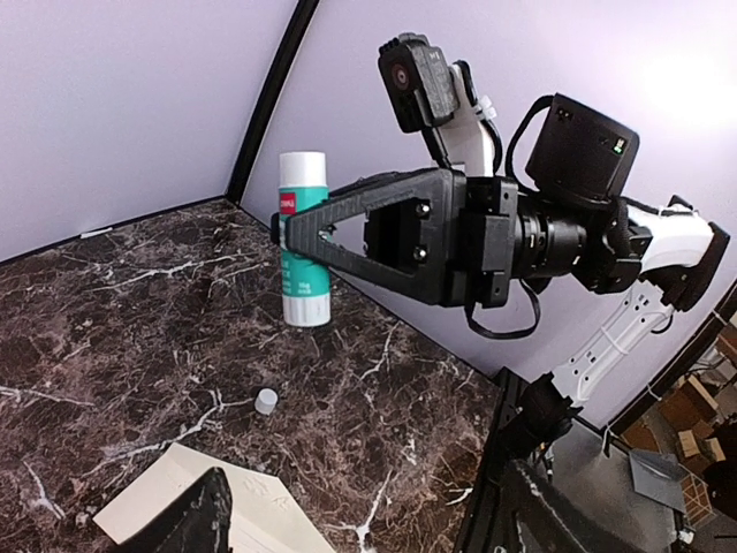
to get to the glue stick seen at [303, 184], which way does the gripper go and how far on each axis
Options: 1.1 in right, 2.2 in up and 4.4 in forward | 1.1 in left, 2.2 in up and 4.4 in forward | 1.1 in right, 2.2 in down and 4.4 in forward | 1.1 in left, 2.2 in down and 4.4 in forward
=> 1.1 in left, 2.2 in up and 4.4 in forward
